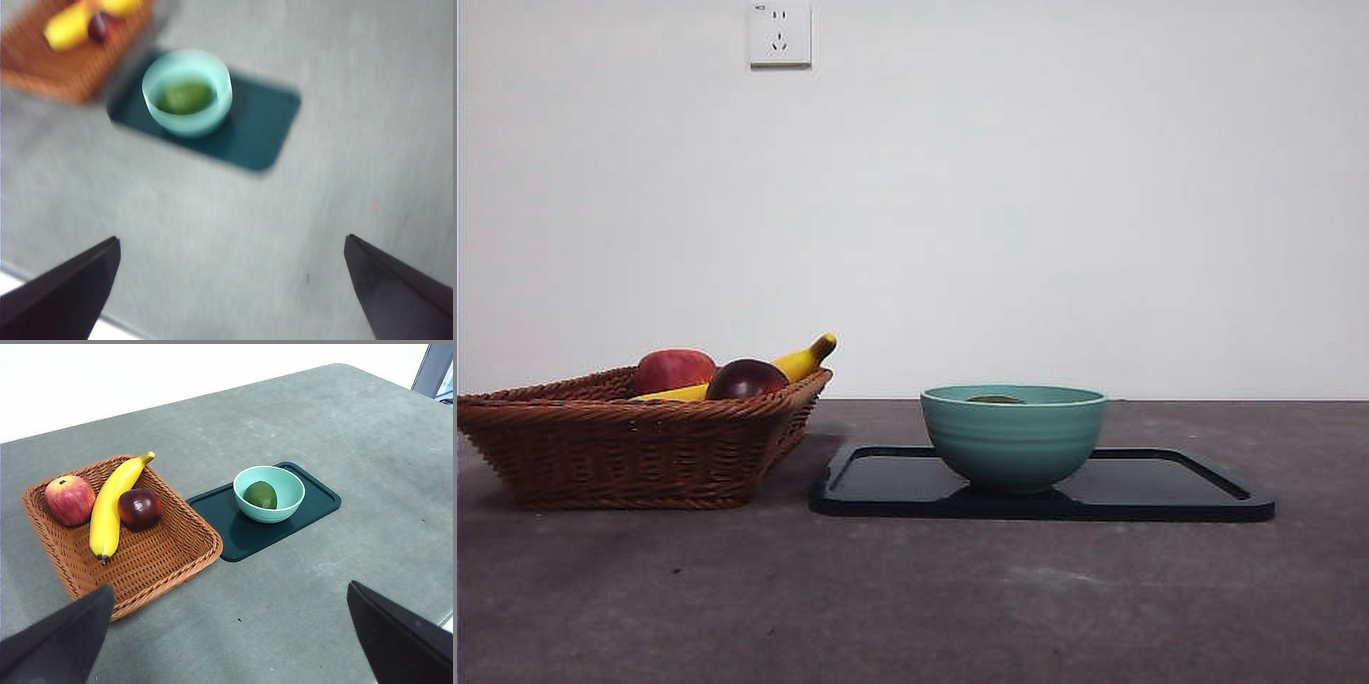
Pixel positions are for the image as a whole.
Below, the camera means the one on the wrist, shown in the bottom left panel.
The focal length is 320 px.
the dark green avocado at <260, 494> how wide
Reply in plain English.
Answer:
The span of the dark green avocado at <260, 494> from edge to edge is 5.4 cm.
The dark maroon fruit at <140, 507> width? Reply in plain English.
Answer:
Measured across, the dark maroon fruit at <140, 507> comes to 6.2 cm.
Is the dark maroon fruit at <140, 507> or the dark tray at <311, 504> the nearer one? Reply in plain English.
Answer:
Depth-wise, of the dark maroon fruit at <140, 507> and the dark tray at <311, 504>, the nearer is the dark maroon fruit.
